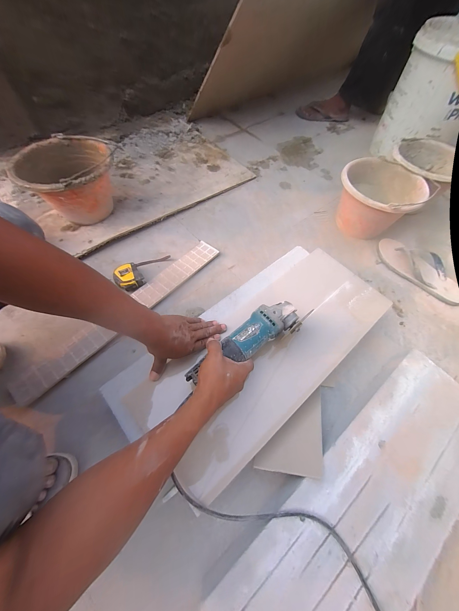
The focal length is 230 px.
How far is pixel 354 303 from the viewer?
55.7cm

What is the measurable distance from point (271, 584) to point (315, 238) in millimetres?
806

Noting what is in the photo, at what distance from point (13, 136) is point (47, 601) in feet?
4.053

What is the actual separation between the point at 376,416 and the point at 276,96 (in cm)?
152.3

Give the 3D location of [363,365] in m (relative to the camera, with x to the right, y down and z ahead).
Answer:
(0.328, 0.148, 0.567)

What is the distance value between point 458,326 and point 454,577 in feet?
1.734

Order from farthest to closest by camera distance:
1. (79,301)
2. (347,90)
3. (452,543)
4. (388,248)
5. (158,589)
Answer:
(347,90)
(388,248)
(452,543)
(158,589)
(79,301)

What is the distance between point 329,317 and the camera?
21.09 inches

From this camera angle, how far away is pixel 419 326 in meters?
0.625

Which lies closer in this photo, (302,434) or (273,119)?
(302,434)

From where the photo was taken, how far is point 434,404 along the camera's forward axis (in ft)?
1.501

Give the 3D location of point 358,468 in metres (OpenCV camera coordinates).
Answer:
(0.225, 0.285, 0.403)

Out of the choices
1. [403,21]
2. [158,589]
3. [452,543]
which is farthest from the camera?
[403,21]

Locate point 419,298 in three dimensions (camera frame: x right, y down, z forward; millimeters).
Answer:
(548, -21, 667)

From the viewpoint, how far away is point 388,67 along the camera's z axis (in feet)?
3.215

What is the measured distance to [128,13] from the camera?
797 mm

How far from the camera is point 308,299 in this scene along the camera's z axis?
55.8 centimetres

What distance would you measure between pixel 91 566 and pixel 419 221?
45.29 inches

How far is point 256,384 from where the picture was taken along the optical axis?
19.88 inches

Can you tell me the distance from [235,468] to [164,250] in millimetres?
593

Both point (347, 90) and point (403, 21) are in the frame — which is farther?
point (347, 90)

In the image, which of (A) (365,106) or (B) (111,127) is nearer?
(B) (111,127)

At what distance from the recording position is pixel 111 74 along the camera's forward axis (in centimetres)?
89.2
